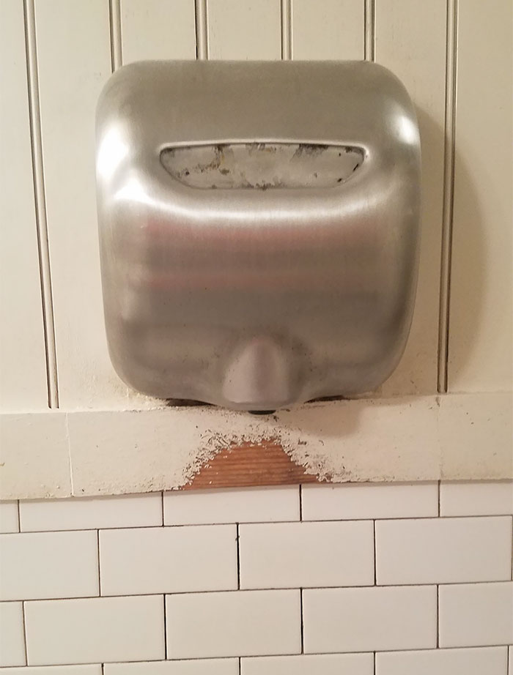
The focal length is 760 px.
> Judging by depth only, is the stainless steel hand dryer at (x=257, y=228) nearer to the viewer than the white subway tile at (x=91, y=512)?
yes
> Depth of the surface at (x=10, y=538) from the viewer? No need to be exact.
roughly 81 centimeters
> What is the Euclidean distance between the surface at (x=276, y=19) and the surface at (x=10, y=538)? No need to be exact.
roughly 61 centimeters
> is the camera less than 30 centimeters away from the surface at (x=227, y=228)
no
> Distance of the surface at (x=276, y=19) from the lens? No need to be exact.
roughly 76 centimeters
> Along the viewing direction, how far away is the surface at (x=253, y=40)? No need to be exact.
roughly 76 centimeters
